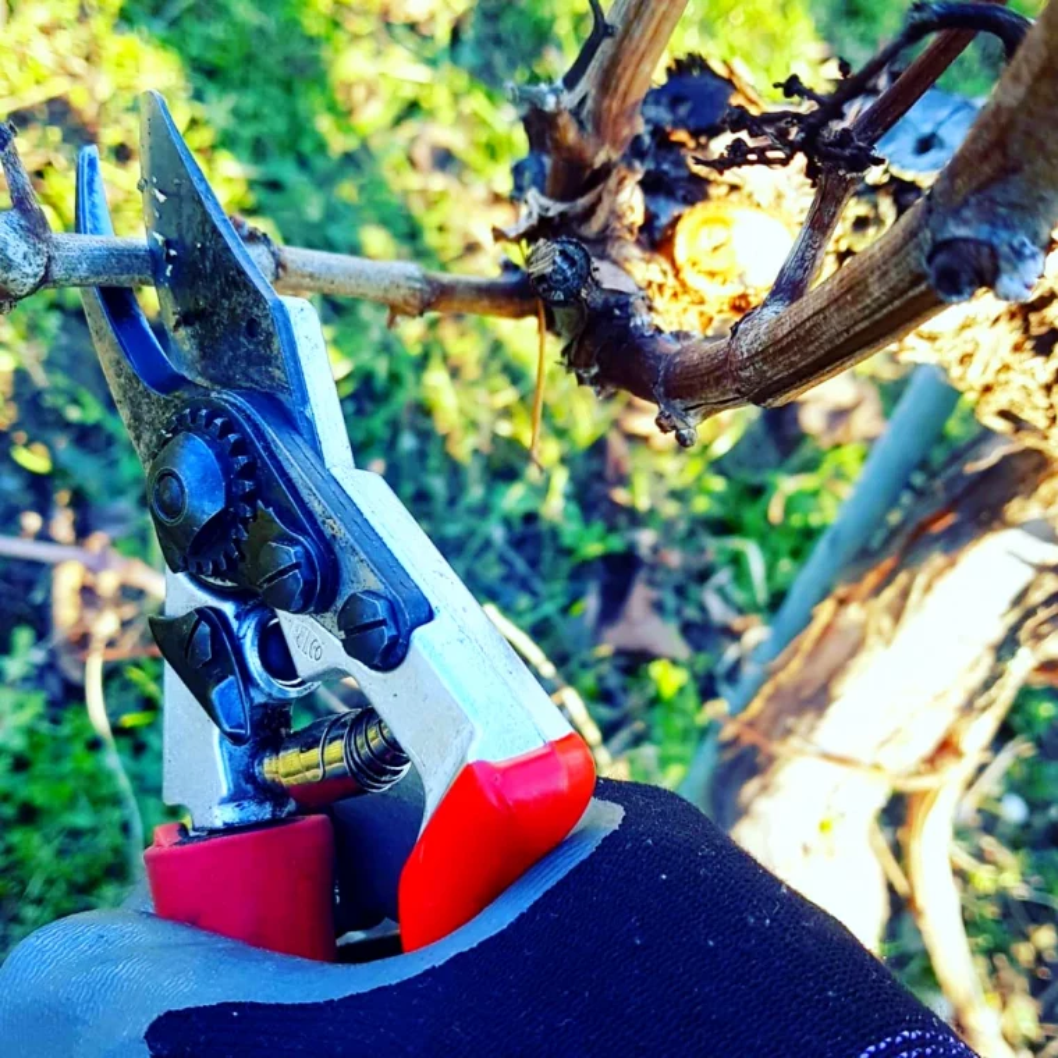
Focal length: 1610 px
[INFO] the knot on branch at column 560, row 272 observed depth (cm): 30.7
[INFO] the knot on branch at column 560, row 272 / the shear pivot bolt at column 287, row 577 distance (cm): 8.5
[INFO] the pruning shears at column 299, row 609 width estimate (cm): 4.9
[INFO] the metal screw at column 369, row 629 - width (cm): 1.3
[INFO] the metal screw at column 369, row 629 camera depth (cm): 25.7
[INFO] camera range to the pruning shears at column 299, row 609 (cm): 26.6
